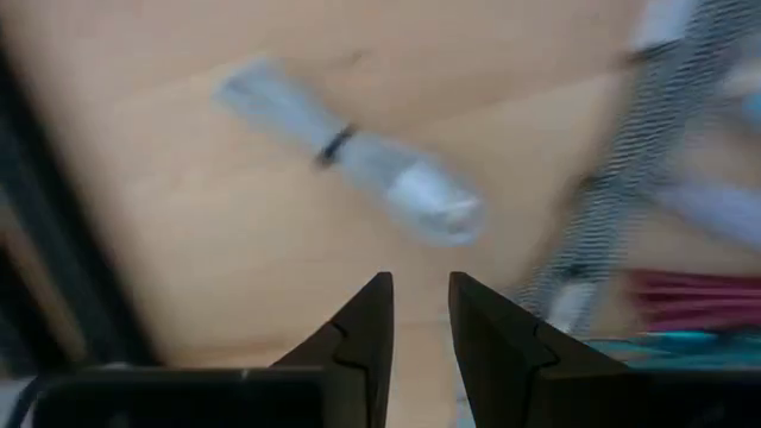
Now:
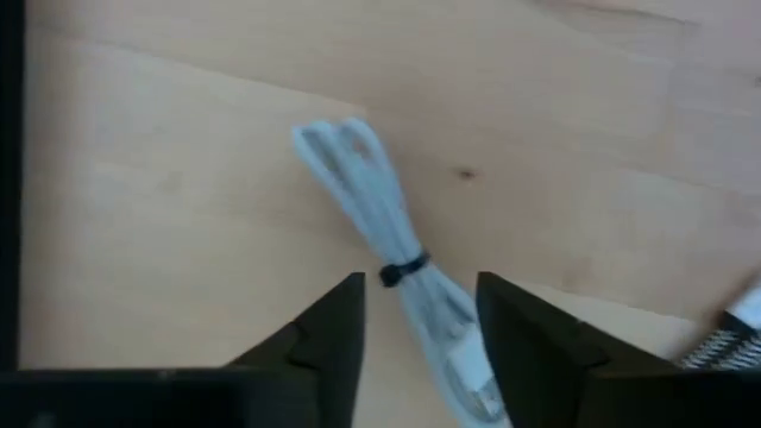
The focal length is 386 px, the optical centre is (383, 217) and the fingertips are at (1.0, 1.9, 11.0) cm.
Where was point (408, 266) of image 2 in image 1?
[337, 141]
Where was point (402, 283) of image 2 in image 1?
[338, 157]
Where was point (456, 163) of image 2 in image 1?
[343, 53]
